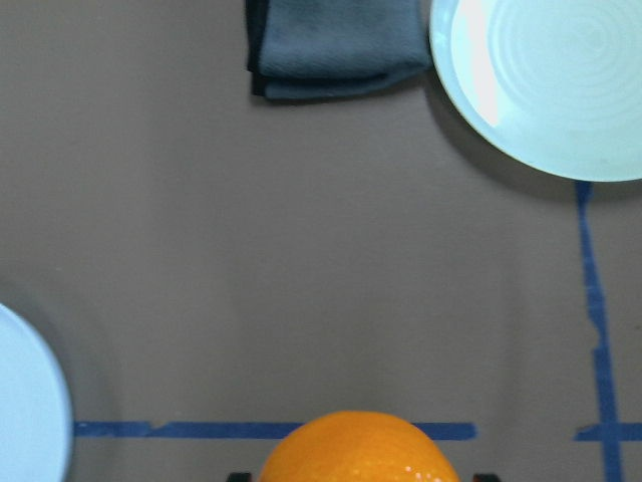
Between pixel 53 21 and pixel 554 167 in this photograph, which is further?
pixel 53 21

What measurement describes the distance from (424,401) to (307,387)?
7.0cm

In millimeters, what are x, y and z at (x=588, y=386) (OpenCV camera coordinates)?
(151, 83, 263)

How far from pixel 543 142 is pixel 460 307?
111mm

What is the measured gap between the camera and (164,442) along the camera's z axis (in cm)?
28.4

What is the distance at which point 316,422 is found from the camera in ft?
0.583

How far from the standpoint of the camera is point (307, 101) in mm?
300

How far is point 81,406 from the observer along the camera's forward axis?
29.1cm

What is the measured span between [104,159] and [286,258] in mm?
140

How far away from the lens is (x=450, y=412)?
269 mm

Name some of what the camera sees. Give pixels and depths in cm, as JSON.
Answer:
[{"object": "pale green plate", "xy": [562, 86], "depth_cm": 28.1}, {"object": "folded dark cloth", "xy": [336, 46], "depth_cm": 28.4}]

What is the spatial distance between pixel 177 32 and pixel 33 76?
0.106m

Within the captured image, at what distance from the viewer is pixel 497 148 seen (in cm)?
28.3

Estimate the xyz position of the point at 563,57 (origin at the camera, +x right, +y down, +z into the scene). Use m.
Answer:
(0.148, -0.111, 0.283)

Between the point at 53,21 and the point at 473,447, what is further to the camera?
the point at 53,21

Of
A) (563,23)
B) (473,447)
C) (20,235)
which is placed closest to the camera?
(473,447)

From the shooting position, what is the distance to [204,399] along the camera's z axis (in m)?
0.285

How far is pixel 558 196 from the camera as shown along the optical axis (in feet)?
0.907
